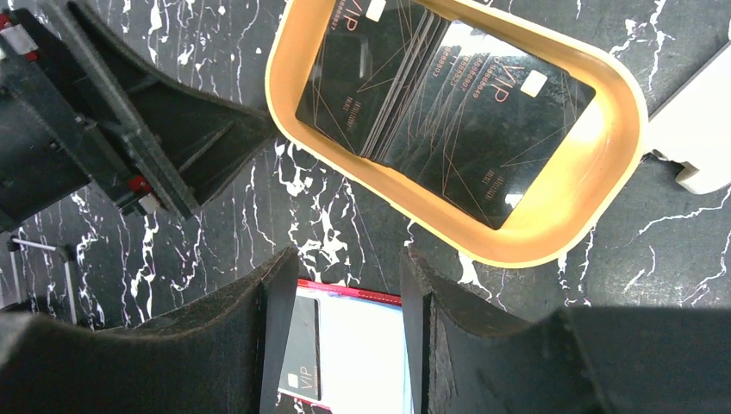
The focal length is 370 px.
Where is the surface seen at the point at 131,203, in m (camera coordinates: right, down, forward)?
(-0.113, -0.003, 0.179)

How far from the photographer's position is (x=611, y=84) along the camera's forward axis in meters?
0.165

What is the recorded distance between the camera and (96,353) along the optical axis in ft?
0.134

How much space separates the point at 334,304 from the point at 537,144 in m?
0.168

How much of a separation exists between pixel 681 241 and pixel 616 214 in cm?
2.9

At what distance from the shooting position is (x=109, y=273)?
1.376 feet

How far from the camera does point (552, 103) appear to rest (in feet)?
0.605

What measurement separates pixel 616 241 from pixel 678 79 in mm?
79

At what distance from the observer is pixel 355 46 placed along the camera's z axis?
0.210 m

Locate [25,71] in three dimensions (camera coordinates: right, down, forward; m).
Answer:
(-0.129, -0.053, 0.140)

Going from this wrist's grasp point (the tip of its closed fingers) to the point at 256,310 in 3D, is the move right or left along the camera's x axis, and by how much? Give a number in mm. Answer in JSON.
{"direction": "left", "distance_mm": 18}

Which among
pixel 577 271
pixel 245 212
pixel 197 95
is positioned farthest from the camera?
pixel 245 212

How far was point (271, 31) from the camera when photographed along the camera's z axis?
0.872 ft

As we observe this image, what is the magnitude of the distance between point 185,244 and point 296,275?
9.89 inches

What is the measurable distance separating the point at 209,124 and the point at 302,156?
0.086 metres

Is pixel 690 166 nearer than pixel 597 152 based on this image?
Yes

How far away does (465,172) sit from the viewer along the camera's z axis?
0.205 m

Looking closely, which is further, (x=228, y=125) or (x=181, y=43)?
(x=181, y=43)

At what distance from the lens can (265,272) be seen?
0.112 meters

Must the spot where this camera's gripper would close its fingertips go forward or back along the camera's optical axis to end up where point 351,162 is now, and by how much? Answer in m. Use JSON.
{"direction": "forward", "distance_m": 0.073}

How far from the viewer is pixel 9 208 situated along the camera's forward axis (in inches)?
6.18

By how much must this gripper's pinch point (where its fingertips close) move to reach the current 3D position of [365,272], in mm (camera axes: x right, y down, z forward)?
(8, 25, 111)

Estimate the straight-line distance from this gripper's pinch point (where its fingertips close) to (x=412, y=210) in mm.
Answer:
58

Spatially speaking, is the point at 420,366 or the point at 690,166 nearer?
the point at 420,366

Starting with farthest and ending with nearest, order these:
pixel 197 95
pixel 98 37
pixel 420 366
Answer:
pixel 197 95
pixel 98 37
pixel 420 366

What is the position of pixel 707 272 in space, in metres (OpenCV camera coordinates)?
(0.160, 0.029, 0.173)

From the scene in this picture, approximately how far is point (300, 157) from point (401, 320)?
133mm
